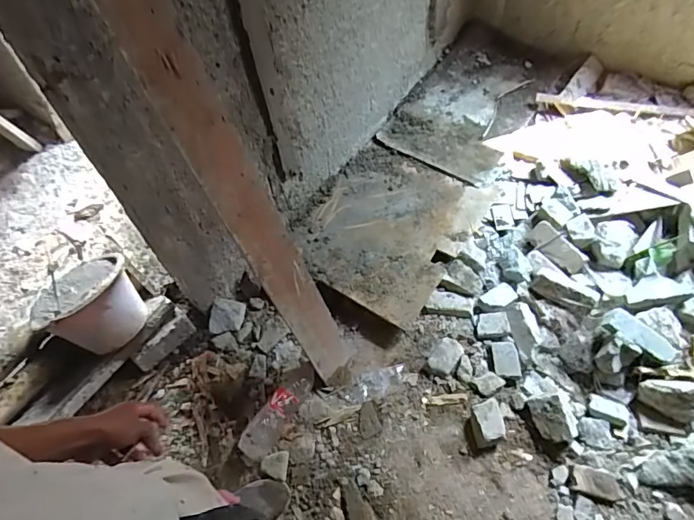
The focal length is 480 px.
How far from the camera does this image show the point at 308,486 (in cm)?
133.8

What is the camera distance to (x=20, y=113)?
2.235 m

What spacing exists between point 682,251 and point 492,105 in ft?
3.358

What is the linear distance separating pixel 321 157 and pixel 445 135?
2.044 ft

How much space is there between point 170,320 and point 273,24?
94.9cm

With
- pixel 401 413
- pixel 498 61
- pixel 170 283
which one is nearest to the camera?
pixel 401 413

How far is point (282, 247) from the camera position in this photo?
3.788 feet

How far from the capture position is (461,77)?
2.293m

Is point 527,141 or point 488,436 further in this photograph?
point 527,141

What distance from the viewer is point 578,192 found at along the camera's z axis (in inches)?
72.56

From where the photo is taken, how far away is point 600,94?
2.169 m

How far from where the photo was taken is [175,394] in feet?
4.979

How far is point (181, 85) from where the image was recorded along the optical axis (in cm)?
84.7

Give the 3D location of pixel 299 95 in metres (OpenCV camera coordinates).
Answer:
(-0.150, -0.517, 1.499)

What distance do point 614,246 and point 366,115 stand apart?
1.072 metres

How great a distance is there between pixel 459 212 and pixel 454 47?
100.4cm

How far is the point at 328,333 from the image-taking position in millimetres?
1378

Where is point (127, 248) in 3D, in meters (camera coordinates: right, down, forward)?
(-0.737, -0.037, 1.607)

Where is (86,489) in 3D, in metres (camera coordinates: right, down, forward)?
(-0.163, 0.144, 0.299)

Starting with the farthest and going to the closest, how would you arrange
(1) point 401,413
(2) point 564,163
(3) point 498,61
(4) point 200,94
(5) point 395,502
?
(3) point 498,61 → (2) point 564,163 → (1) point 401,413 → (5) point 395,502 → (4) point 200,94

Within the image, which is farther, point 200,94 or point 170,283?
point 170,283

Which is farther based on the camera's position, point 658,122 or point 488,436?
point 658,122

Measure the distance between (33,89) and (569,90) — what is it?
2.347m
